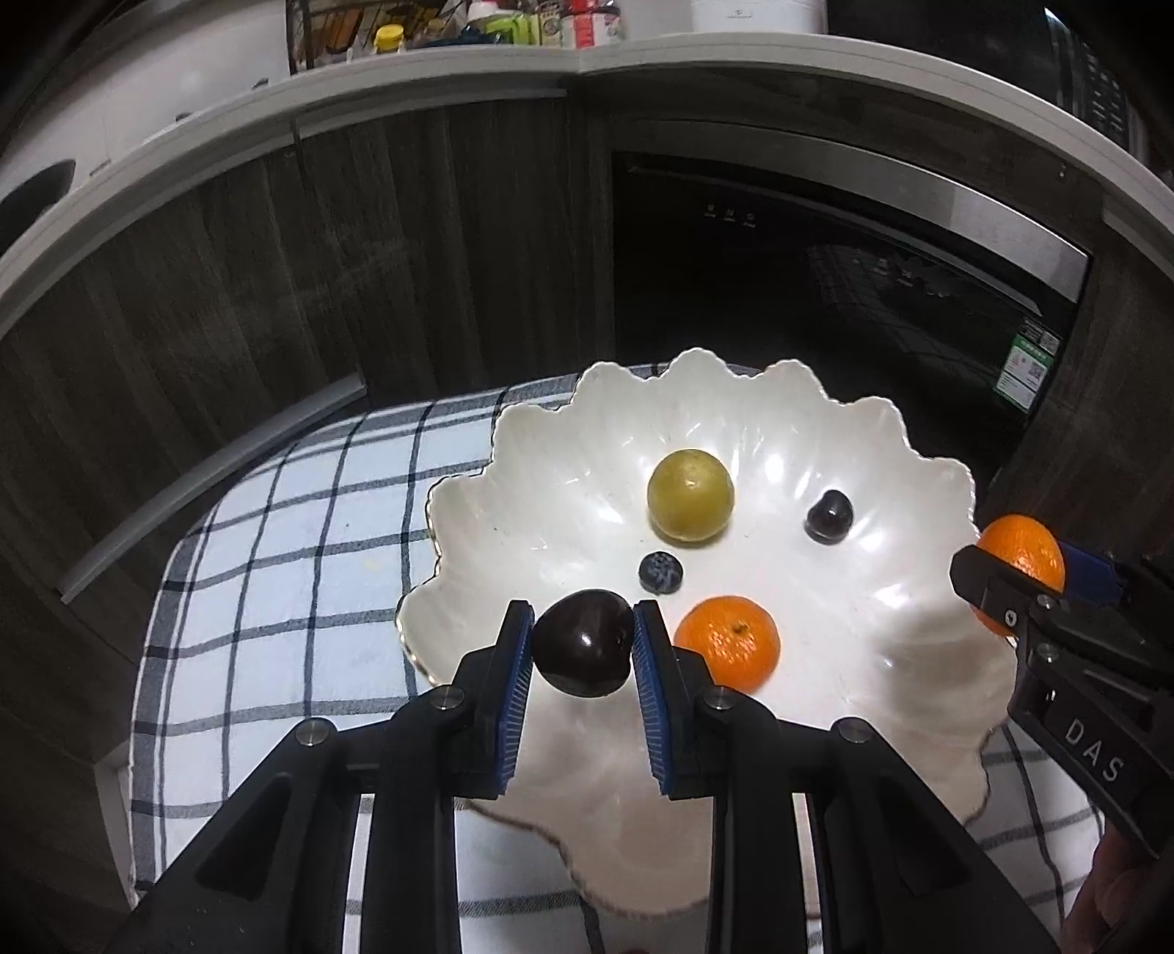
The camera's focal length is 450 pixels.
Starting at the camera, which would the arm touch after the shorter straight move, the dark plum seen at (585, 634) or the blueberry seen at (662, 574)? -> the dark plum
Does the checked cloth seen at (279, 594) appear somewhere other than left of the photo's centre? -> no
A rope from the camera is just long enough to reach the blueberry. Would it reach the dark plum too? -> yes
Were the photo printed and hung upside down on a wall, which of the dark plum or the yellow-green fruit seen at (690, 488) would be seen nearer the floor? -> the yellow-green fruit
